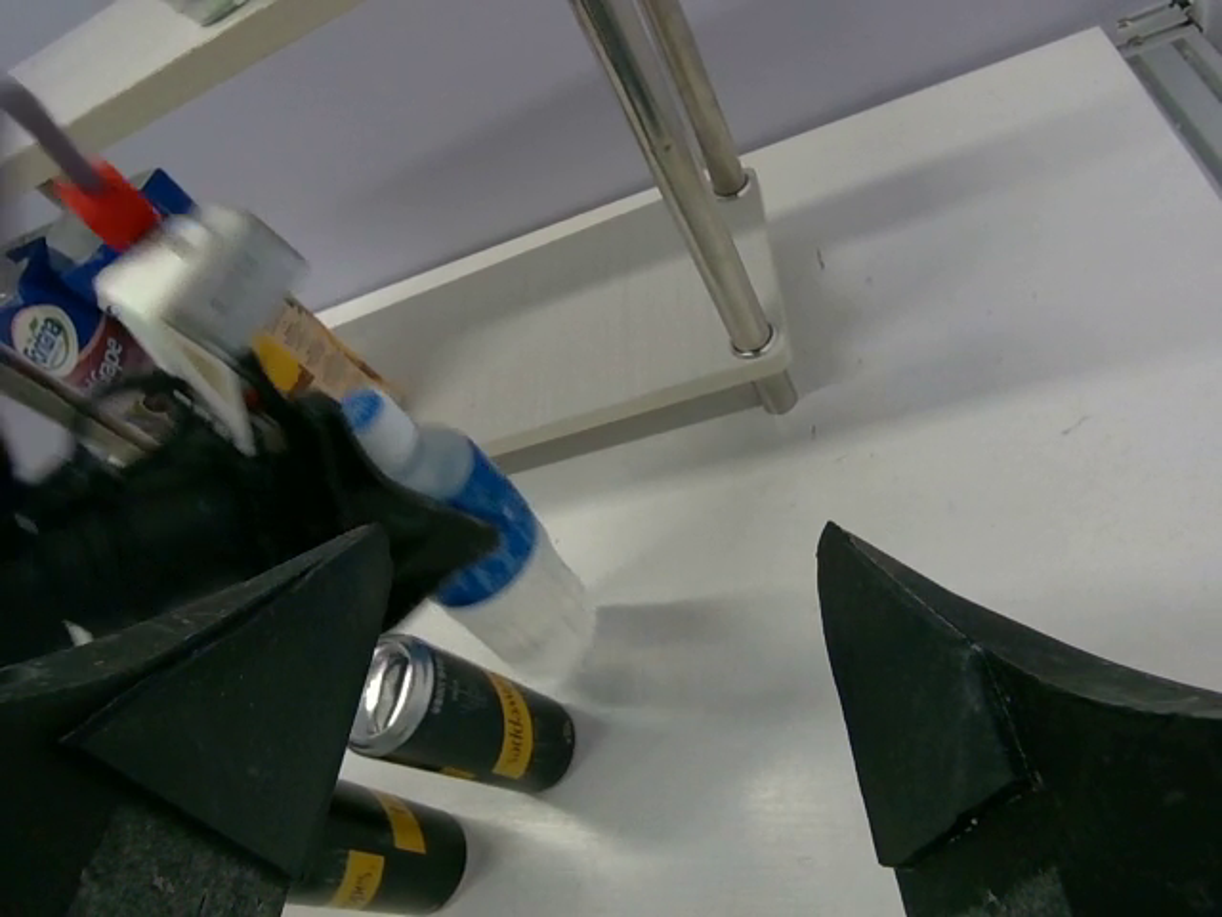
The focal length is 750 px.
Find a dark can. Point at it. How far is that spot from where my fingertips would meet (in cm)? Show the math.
Where the fingertips would meet: at (600, 548), depth: about 14.9 cm
Dark can: at (443, 715), depth: about 34.1 cm
Forward = object depth - fingertip depth = 34.1 - 14.9 = 19.2 cm
Right of the fingertips: about -7.9 cm
Down from the fingertips: about 10.0 cm
Distance = sqrt(forward^2 + right^2 + down^2) = sqrt(19.2^2 + (-7.9)^2 + 10.0^2) = 23.0 cm
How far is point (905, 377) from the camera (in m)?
0.487
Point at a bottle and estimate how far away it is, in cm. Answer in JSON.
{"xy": [520, 597], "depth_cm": 34.3}
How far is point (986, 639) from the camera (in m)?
0.088
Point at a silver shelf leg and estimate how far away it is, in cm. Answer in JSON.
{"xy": [617, 42], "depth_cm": 31.7}
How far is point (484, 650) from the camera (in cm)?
51.1
